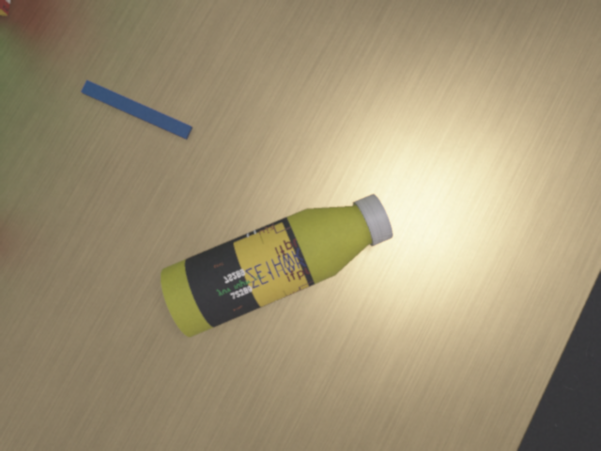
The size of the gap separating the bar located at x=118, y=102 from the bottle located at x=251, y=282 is 7.9 centimetres.
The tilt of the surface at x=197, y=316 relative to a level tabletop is 34 deg.
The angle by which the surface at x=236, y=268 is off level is 11 deg.
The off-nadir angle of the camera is 5 deg.
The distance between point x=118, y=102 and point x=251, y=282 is 15.8 centimetres.
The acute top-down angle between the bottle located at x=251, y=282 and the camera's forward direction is 65 deg.
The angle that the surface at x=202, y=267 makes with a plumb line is 56 deg.
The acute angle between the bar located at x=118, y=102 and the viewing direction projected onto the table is 68 deg.
